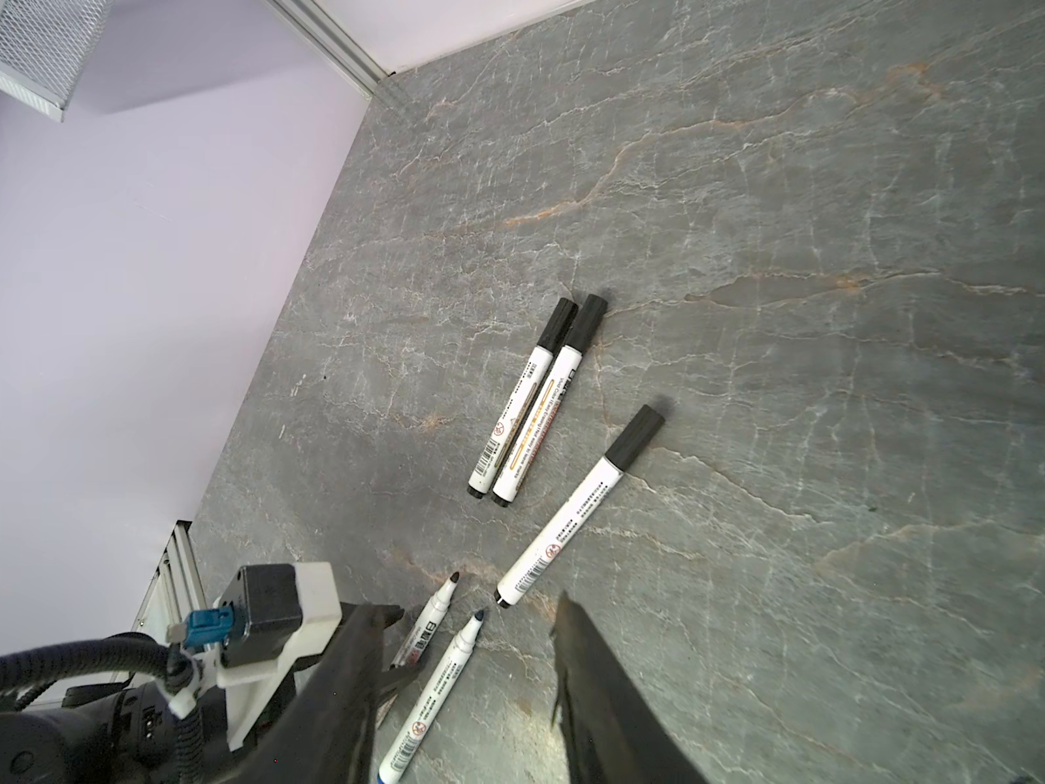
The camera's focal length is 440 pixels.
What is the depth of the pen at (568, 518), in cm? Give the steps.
True size ≈ 13.6 cm
Edges: (499, 604), (656, 411)
Size in pixels = sqrt((656 - 499)^2 + (604 - 411)^2) = 249 px
Distance = focal length * true size / size in pixels = 440 * 13.6 / 249 = 24.0 cm
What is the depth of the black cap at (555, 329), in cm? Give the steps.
True size ≈ 3.3 cm
Edges: (546, 349), (570, 301)
Size in pixels = sqrt((570 - 546)^2 + (349 - 301)^2) = 54 px
Distance = focal length * true size / size in pixels = 440 * 3.3 / 54 = 26.9 cm
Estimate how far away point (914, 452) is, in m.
0.17
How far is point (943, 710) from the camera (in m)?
0.15
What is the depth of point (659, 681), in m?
0.20
